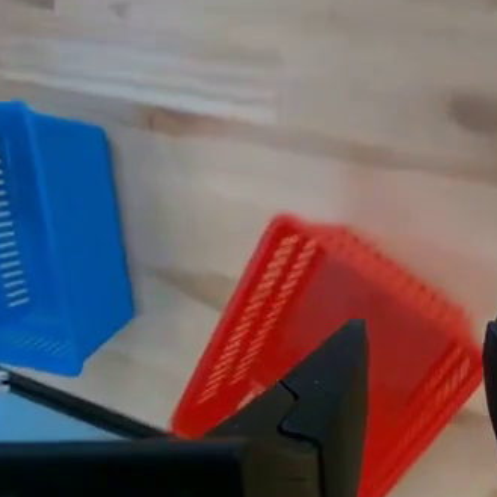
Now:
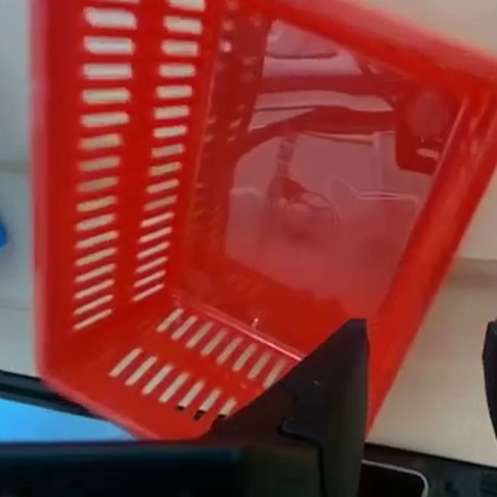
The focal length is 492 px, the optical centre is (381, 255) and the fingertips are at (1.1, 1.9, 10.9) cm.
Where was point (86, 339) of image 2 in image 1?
[202, 411]
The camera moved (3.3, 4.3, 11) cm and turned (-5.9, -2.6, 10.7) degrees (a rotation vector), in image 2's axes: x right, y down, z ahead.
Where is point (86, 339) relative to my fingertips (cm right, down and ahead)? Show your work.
Match in image 1: (202, 411)
Lens distortion: small
Corrected for the turn = (202, 411) rotated by (5.9, 2.6, -10.7) degrees = (258, 382)
Shift in x = 258 - 86 = 172 px
Pixels from centre = 258 - 381 = -123 px
Depth = (focal length * move right - pixels from centre * move ahead) / shift = (492 * 3.3 - (-123) * 11) / 172 = (1623.6 - (-1353)) / 172 = 2976.6 / 172 = 17.3 cm
Right of the camera = (x - centre x) * depth / focal length = (86 - 381) * 17.3 / 492 = -10.4 cm
Down from the camera = (y - centre y) * depth / focal length = (339 - 255) * 17.3 / 492 = 3.0 cm
From the fingertips = (right, down, depth) - fingertips = (-10.4, 3.0, 17.3) - (1.1, 1.9, 10.9) = (-11.5, 1.1, 6.4) cm
Would the fingertips close on that exact spot? no
